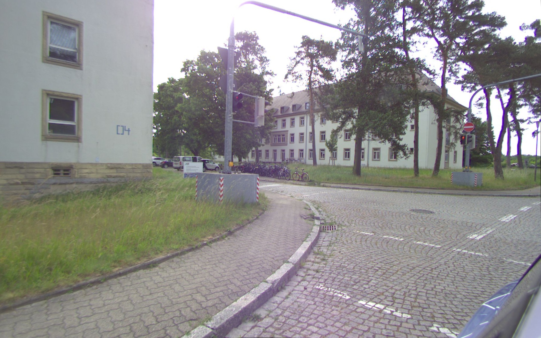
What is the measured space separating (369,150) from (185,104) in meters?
33.6

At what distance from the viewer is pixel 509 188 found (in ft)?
59.2

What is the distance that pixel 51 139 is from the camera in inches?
515

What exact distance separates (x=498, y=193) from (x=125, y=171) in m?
20.6

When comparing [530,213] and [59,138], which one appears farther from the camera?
[59,138]

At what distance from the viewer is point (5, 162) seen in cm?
1211

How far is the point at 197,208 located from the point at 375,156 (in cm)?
4749

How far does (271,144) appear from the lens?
69.2 m

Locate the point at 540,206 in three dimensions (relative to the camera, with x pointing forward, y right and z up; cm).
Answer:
(1011, 989, -143)

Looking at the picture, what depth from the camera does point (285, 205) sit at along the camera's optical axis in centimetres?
932

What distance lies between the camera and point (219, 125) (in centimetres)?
2824

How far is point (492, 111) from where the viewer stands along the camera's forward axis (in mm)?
23206

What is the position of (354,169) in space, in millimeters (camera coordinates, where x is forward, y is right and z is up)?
(24171, 7571, -345)

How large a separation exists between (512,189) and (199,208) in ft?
66.7

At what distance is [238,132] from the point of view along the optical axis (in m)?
33.5

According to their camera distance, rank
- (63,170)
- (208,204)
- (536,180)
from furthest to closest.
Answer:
(536,180), (63,170), (208,204)

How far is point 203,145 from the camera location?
2845 centimetres

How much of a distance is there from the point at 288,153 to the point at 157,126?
28611 millimetres

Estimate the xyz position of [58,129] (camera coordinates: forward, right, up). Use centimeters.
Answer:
(1571, -1173, 196)

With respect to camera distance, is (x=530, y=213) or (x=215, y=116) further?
(x=215, y=116)

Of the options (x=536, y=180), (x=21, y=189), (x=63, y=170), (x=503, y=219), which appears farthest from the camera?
(x=536, y=180)

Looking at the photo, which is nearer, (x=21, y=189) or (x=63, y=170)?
(x=21, y=189)

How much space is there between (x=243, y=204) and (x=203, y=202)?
5.36ft
